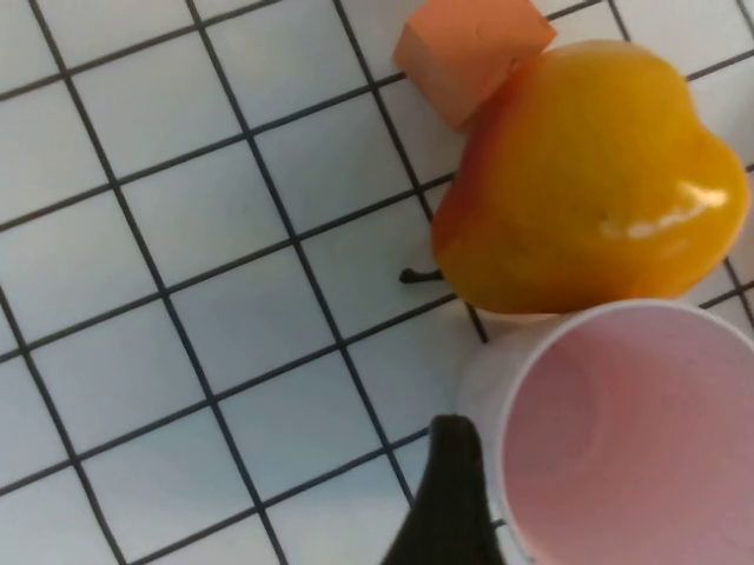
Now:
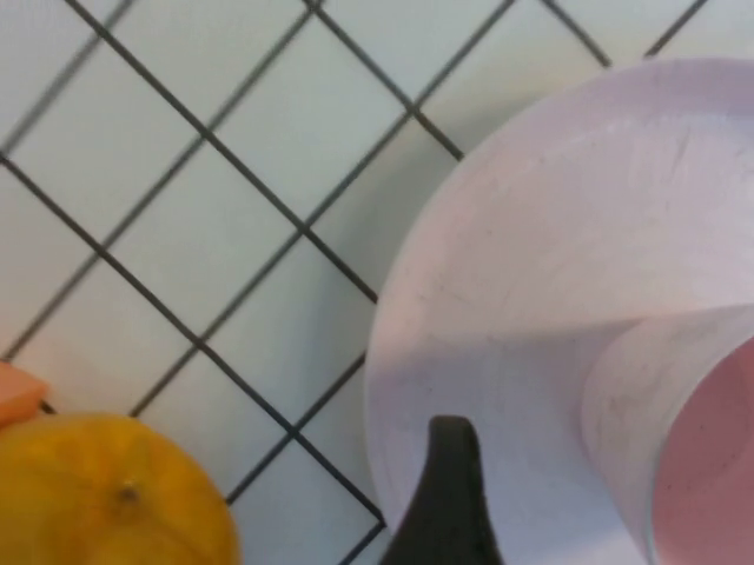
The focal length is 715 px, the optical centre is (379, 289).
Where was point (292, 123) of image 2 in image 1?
out of view
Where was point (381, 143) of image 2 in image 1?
out of view
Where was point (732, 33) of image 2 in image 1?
out of view
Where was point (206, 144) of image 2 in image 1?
out of view
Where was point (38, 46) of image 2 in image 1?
out of view
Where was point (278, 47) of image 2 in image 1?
out of view
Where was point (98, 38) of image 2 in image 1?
out of view
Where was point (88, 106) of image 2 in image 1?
out of view
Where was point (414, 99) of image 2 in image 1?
out of view
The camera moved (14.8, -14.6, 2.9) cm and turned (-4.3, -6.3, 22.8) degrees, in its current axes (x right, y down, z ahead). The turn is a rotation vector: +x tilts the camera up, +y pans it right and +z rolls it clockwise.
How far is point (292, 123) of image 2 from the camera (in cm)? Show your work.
Same point in image 1: out of view, so can't triangulate
Depth by eye ≈ 25.7 cm
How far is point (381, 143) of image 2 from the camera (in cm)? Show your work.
Same point in image 1: out of view, so can't triangulate
Depth by eye ≈ 25.7 cm
